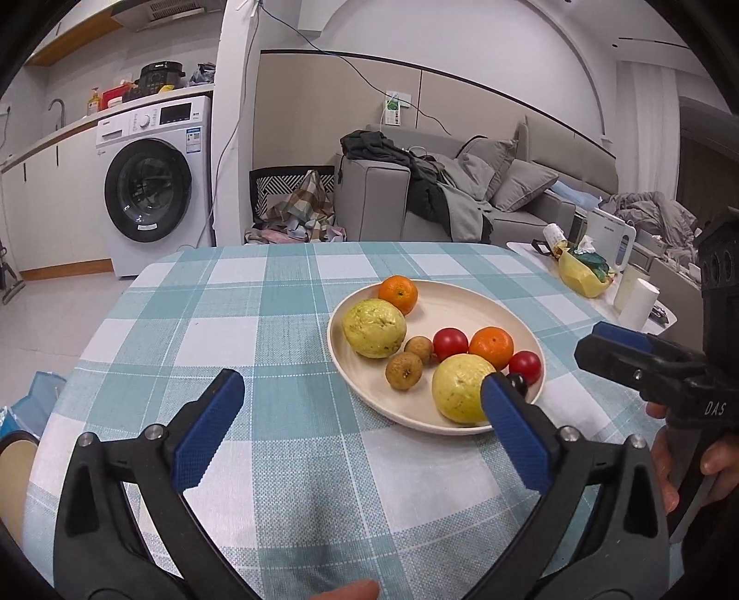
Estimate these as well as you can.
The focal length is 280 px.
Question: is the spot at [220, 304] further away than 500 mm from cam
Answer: No

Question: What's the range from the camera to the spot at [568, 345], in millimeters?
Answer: 269

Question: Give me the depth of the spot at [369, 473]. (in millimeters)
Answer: 150

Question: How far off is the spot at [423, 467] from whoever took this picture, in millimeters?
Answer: 154

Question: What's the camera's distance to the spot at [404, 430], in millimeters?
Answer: 181

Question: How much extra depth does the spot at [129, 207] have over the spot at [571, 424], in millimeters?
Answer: 771

